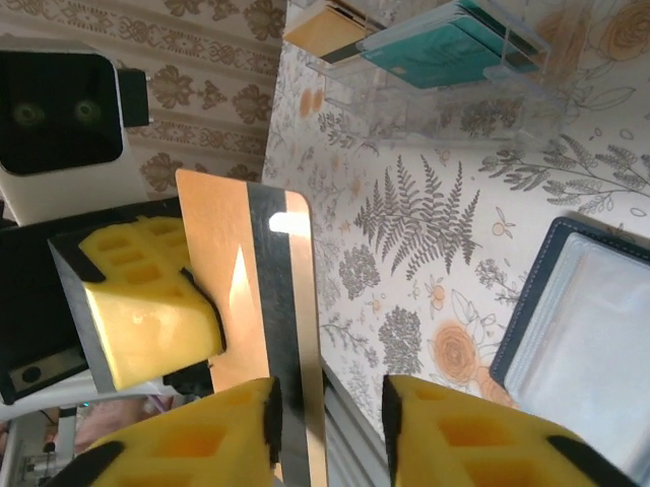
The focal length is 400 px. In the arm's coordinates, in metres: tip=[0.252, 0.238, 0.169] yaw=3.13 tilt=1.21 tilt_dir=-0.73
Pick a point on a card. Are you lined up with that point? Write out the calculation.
Card: pixel (239, 275)
Spot straight below the gripper: (333, 394)
Error right in the picture ≈ -0.004 m
Error up in the picture ≈ 0.027 m
Picture right, in the arm's axes = (cos(yaw), sin(yaw)) = (cos(3.13), sin(3.13)) = (-1.000, 0.012)
Picture up, in the arm's axes = (-sin(yaw), cos(yaw)) = (-0.012, -1.000)
Move = error right · picture right + error up · picture up = -0.004 · (-1.000, 0.012) + 0.027 · (-0.012, -1.000) = (0.004, -0.027) m
Goal = tip + move = (0.252, 0.238) + (0.004, -0.027) = (0.256, 0.211) m
Distance to move = √(0.004² + (-0.027)²) = 0.027 m
Lined up (within 0.02 m)? 0.027 ≥ 0.02, so no
